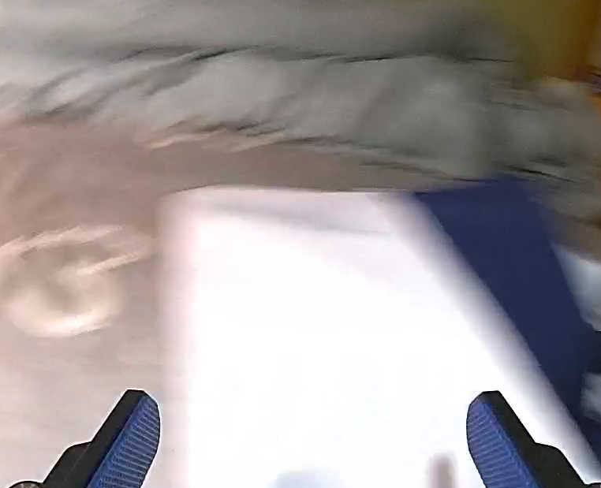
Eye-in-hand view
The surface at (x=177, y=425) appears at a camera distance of 0.218 metres.
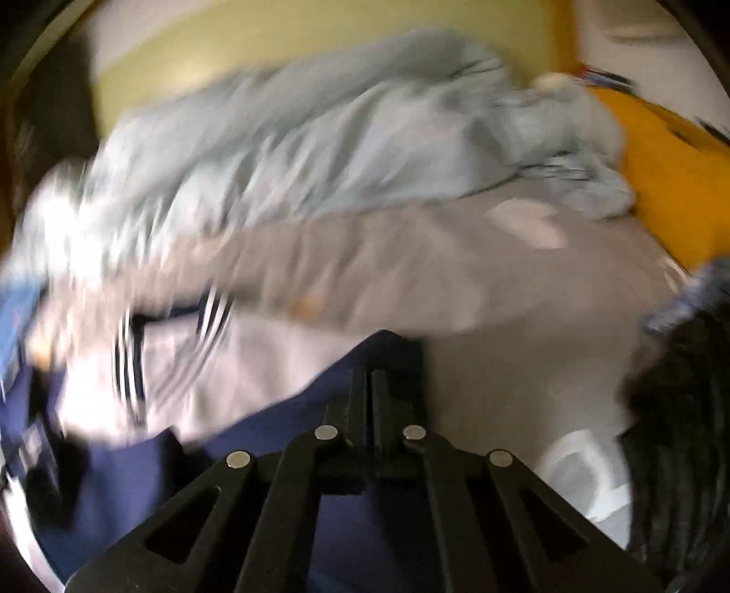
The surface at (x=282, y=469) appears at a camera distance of 0.060 metres.
